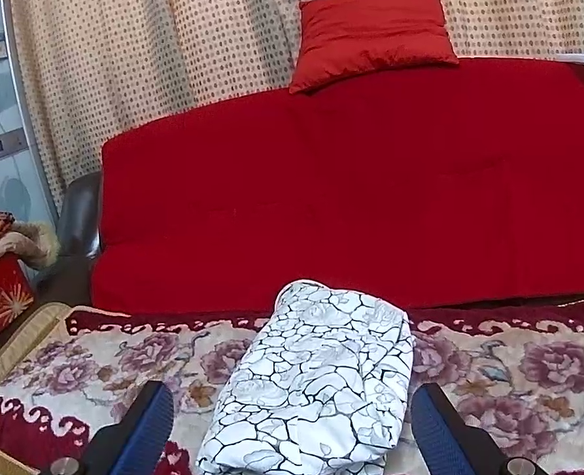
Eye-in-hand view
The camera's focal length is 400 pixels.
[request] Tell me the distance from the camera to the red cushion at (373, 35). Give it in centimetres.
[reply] approximately 91.5 cm
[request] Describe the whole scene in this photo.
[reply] A white cloth with a black cracked-stone pattern lies folded on a flowered cover in maroon, cream and pink. Behind it is a dark sofa draped in a plain red cover, with patterned beige curtains at the back. Two dark gripper fingers reach in from the bottom edge.
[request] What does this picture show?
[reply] It shows a gripper facing a folded black-and-white patterned cloth on a floral cover, in front of a sofa draped in red.
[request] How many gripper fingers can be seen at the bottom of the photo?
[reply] Two fingers.
